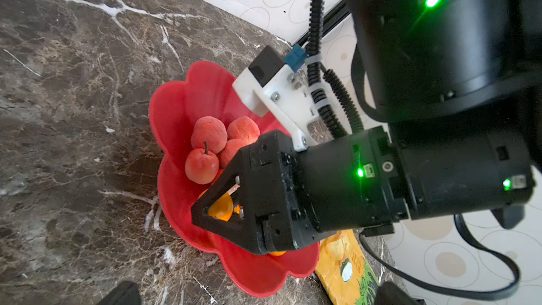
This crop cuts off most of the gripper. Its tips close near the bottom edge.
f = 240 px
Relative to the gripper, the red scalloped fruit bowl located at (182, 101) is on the left.
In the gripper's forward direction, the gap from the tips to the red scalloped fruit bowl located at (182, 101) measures 0.19 m.
